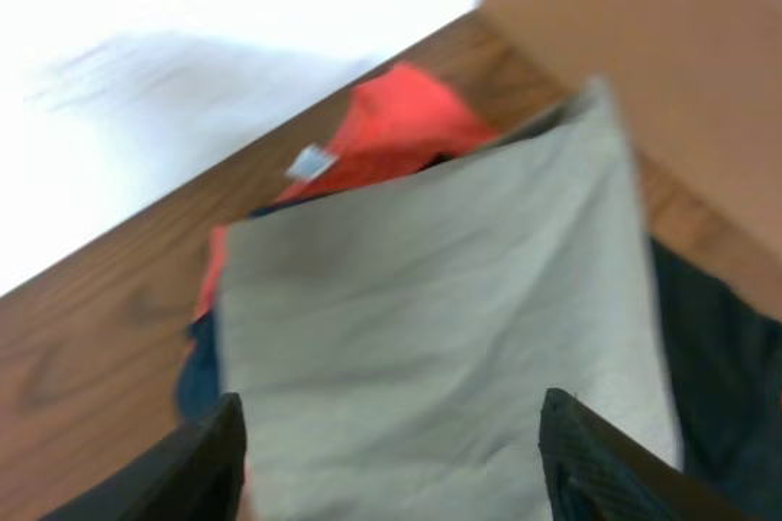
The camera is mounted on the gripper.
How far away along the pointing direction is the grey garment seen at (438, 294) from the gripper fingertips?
20.3 centimetres

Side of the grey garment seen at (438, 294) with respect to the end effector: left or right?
Right

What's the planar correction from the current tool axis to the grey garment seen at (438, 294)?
Right 3.1 centimetres, down 8.0 centimetres

